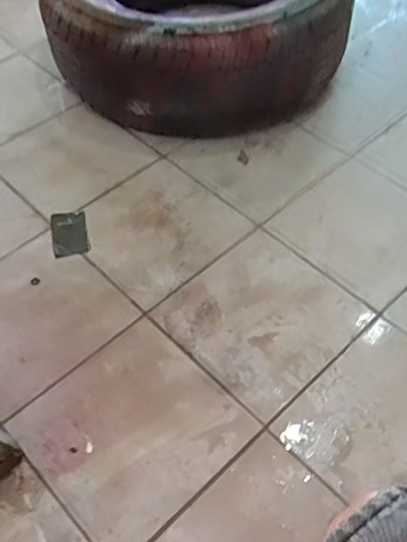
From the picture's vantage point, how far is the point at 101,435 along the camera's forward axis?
0.89 meters

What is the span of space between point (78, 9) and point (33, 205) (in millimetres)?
415

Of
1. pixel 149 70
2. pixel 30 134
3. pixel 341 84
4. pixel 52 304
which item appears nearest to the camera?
pixel 52 304

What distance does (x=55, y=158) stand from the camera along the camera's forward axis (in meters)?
1.28

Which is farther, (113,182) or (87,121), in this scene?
(87,121)

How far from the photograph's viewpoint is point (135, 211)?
115.3 cm

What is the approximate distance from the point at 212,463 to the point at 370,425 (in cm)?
25.1

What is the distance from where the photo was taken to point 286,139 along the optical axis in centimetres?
126.3

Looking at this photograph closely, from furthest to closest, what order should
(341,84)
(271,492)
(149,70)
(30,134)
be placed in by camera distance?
1. (341,84)
2. (30,134)
3. (149,70)
4. (271,492)

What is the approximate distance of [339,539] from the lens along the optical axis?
0.38 metres

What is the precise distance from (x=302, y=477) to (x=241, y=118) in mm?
755

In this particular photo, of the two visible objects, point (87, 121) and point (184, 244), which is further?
point (87, 121)

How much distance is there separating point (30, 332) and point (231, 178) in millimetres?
513

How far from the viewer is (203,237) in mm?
1110

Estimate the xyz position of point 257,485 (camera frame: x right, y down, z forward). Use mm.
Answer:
(80, 316, 829)

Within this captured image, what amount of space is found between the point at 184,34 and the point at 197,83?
101mm

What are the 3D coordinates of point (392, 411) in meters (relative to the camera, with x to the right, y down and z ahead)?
(0.297, 0.220, 0.878)

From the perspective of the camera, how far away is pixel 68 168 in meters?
1.26

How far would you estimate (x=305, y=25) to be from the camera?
1134 millimetres

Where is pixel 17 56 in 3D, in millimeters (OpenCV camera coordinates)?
(-502, -582, 1556)

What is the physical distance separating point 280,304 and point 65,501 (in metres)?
0.47

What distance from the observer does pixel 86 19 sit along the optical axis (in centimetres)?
116.2

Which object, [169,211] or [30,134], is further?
[30,134]
